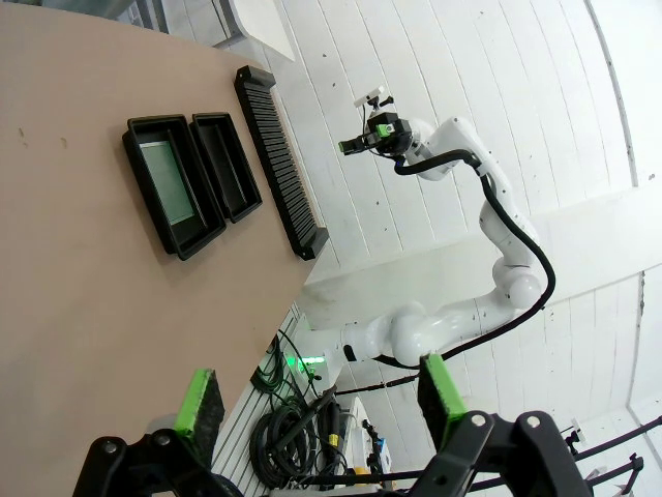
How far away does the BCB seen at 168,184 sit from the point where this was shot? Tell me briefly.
Maybe 0.48m.

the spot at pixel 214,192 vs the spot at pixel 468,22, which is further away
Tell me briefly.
The spot at pixel 468,22 lies farther out.

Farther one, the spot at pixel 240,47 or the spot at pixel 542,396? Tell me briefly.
The more distant is the spot at pixel 542,396.

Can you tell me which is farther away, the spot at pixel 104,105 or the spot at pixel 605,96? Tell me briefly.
That's the spot at pixel 605,96.

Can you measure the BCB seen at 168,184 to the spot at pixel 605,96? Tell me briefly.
Roughly 2.31m in a straight line.

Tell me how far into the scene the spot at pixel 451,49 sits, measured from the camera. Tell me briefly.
That's 1.70m.

